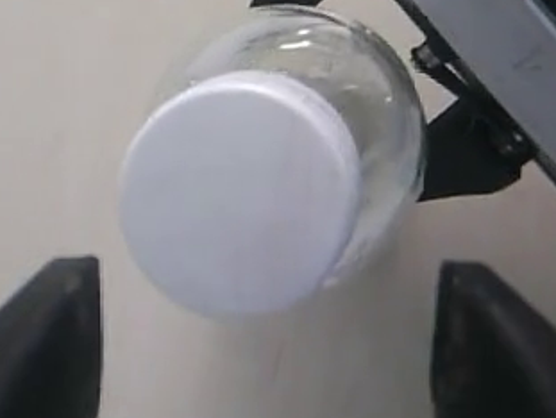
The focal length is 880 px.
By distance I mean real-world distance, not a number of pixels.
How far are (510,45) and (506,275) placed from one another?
17.8 cm

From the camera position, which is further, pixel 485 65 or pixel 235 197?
pixel 485 65

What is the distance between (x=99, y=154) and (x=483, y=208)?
0.17 meters

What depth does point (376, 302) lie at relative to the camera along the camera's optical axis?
361 mm

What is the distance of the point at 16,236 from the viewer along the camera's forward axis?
40.2cm

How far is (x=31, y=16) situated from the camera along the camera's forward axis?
1.350ft

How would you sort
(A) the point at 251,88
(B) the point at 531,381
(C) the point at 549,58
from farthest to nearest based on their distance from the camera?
(C) the point at 549,58 → (A) the point at 251,88 → (B) the point at 531,381

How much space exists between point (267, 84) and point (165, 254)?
1.26 inches

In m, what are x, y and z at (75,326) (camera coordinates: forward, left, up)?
(0.106, 0.024, -0.014)

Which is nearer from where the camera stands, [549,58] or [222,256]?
[222,256]

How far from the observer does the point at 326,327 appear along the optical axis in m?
0.36

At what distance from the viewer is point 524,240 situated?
1.146 feet

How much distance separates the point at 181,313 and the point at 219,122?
0.817ft

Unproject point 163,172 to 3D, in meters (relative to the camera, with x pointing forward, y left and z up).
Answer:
(0.143, 0.019, 0.006)

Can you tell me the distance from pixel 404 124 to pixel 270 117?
73 mm

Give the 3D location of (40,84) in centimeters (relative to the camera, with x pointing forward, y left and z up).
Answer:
(40.7, 11.1, 5.8)

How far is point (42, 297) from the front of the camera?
4.06 inches

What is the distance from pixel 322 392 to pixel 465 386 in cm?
26.1

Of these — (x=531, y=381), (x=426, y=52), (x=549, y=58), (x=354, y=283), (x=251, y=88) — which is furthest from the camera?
(x=354, y=283)

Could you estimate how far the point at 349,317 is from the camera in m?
0.36

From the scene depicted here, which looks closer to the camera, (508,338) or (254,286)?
(508,338)

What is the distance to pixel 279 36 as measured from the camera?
0.641ft

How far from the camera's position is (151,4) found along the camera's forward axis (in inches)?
15.63
